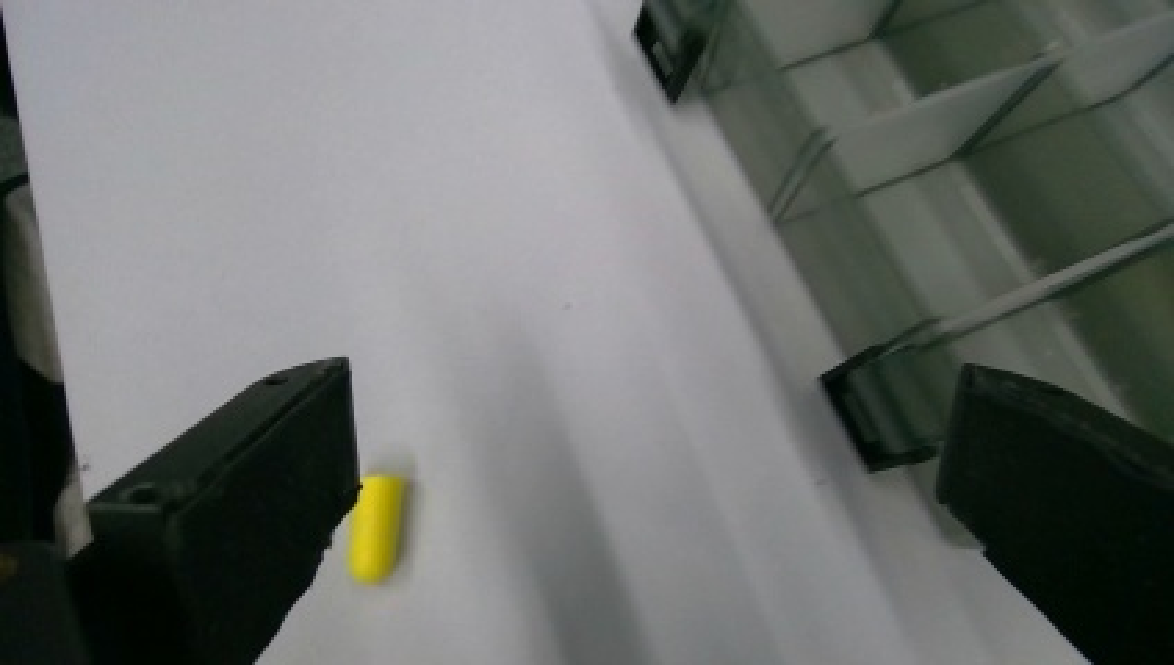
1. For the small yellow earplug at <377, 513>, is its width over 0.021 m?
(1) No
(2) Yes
(1) No
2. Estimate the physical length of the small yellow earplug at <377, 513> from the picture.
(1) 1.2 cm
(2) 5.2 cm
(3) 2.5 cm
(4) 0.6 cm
(3) 2.5 cm
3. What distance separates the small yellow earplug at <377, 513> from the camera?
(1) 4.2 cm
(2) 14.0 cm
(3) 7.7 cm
(2) 14.0 cm
